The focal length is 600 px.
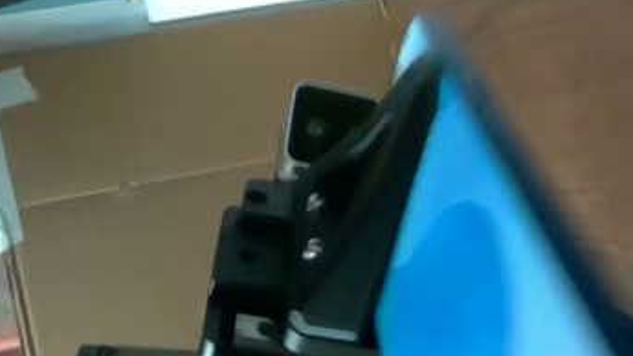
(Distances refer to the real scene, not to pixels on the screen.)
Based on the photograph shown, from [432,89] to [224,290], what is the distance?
0.308 ft

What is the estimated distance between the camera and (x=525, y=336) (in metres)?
0.101

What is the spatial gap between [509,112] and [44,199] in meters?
0.591

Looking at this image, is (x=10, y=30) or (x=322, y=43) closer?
(x=10, y=30)

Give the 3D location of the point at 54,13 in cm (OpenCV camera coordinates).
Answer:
(-35.5, -22.2, 76.7)

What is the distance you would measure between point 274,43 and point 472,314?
2.557 ft

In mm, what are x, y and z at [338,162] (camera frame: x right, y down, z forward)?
(7, -5, 190)

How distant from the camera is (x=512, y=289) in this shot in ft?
0.353

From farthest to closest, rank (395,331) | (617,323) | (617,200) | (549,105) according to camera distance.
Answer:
(549,105)
(617,200)
(395,331)
(617,323)

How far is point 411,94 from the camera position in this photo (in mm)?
154

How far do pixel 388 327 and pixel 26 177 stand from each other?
73.1 cm

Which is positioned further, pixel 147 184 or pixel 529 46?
pixel 147 184

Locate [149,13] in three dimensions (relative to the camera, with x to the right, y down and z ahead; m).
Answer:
(-0.229, -0.225, 0.792)

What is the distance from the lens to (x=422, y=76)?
0.153 meters

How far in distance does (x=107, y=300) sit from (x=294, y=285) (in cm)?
69.5

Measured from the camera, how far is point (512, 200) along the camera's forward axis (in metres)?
0.112

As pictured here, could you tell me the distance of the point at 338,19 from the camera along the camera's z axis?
2.902 ft

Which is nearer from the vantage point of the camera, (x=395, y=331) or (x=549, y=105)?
(x=395, y=331)

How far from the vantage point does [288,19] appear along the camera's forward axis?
0.867m

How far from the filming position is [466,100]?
14.3 centimetres

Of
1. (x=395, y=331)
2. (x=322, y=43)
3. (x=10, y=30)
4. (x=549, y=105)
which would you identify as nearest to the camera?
(x=395, y=331)

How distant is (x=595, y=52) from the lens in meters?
0.488

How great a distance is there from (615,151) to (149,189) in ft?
1.868
